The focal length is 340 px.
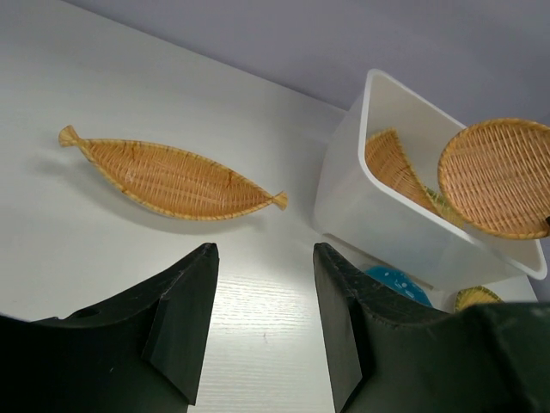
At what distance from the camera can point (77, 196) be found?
405mm

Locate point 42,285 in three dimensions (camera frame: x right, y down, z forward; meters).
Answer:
(-0.244, 0.077, 0.345)

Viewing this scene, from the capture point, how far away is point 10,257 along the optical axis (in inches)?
13.57

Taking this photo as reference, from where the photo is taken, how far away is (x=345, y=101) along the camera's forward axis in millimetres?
763

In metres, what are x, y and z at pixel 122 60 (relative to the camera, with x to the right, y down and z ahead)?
(-0.253, -0.245, 0.543)

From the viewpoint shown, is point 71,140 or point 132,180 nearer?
point 71,140

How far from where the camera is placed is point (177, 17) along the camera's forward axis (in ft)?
1.93

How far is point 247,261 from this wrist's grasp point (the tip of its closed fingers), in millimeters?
322

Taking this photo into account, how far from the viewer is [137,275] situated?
0.39 meters

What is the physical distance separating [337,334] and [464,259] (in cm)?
46.4

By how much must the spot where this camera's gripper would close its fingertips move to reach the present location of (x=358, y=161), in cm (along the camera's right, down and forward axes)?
(10.5, -7.7, 26.2)

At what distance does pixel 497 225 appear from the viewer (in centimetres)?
42.2

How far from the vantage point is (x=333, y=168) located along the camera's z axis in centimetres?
52.7

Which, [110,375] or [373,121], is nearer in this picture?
[110,375]

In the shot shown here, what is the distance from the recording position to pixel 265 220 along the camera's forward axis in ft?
1.68

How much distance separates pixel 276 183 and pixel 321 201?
87 millimetres

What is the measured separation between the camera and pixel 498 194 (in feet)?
1.45

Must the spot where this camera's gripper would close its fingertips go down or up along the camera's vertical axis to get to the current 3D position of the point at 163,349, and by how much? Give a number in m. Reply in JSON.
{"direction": "down", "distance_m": 0.018}

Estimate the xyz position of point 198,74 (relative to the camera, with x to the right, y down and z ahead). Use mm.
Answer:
(-144, -248, 607)

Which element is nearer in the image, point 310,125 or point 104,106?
point 104,106

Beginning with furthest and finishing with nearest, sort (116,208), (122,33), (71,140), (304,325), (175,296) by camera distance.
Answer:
(122,33), (304,325), (116,208), (71,140), (175,296)

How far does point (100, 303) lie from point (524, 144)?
1.771ft

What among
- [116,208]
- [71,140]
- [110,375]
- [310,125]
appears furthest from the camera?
[310,125]

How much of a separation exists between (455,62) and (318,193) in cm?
42.5

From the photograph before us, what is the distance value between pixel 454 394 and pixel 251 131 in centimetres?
58.3

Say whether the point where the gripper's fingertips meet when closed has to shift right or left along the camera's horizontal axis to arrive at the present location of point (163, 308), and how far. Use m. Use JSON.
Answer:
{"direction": "left", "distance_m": 0.022}

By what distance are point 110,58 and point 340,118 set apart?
461mm
